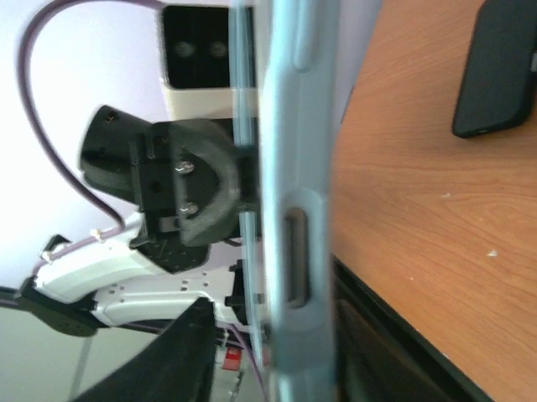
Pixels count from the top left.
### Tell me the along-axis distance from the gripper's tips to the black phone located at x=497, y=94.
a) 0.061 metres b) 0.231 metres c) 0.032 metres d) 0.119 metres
b

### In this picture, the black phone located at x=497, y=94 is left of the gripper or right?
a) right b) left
a

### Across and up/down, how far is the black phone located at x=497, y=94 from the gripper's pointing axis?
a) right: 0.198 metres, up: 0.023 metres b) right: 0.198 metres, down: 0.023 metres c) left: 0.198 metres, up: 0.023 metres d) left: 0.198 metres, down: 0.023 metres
a

